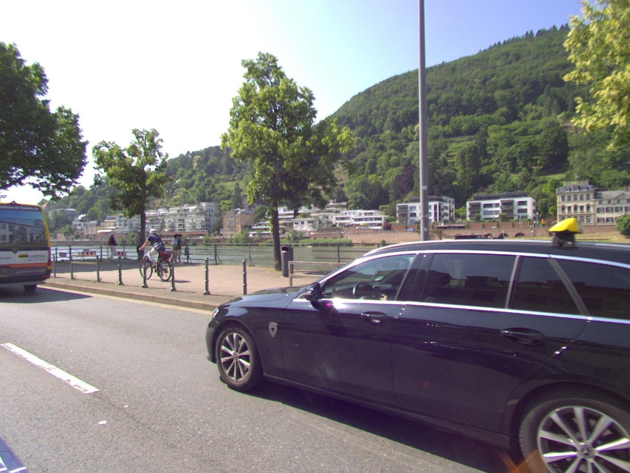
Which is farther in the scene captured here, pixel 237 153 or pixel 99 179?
pixel 99 179

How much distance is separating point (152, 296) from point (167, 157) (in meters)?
17.1

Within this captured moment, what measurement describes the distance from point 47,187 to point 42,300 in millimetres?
22902

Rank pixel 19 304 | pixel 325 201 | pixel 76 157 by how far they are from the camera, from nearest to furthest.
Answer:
pixel 19 304 < pixel 325 201 < pixel 76 157

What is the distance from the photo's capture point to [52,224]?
11.8m

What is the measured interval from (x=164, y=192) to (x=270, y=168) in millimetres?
13523

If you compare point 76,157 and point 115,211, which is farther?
point 76,157

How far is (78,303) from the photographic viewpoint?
32.5 feet

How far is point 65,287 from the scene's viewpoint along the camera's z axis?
12134 mm

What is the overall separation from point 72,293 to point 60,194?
18.9m

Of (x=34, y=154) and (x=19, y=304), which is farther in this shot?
(x=34, y=154)

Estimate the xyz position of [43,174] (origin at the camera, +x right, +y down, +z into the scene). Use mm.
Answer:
(-18132, -3986, 26591)

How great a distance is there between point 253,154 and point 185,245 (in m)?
9.38

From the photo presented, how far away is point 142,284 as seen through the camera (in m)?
12.6

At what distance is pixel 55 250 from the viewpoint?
11.8 meters

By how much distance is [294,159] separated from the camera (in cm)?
1349

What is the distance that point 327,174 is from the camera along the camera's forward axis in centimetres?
1470

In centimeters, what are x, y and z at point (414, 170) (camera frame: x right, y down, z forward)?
(157, -101, 644)

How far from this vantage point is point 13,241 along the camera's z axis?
1085 centimetres

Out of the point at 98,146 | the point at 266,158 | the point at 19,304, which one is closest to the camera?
the point at 19,304

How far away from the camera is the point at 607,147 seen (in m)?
8.73

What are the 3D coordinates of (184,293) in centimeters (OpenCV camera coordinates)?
(-335, 142, 1039)

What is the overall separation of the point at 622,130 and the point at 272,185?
1038cm
